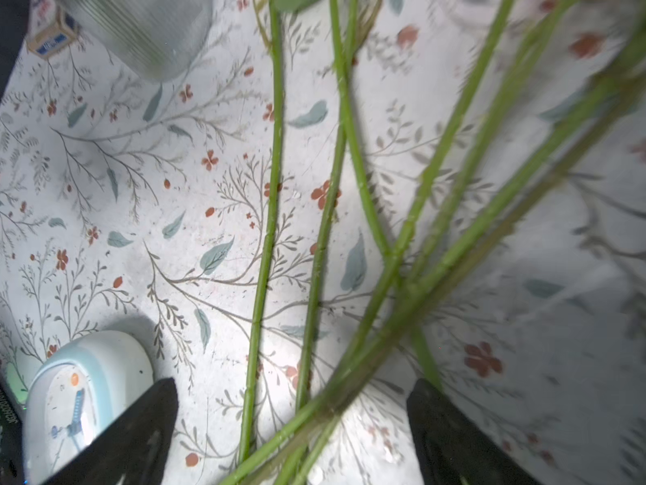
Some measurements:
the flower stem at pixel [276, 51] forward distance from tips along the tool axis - 15 centimeters.
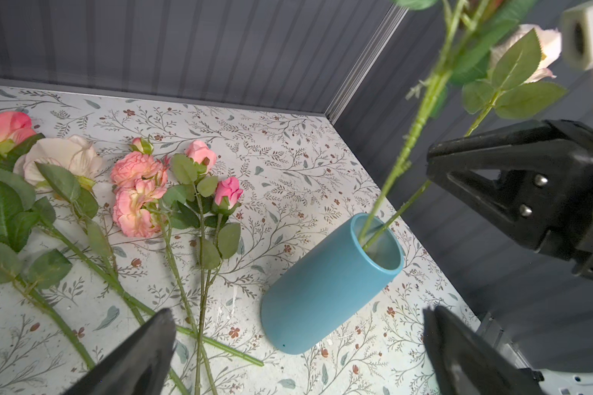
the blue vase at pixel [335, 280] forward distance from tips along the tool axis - 14 centimeters.
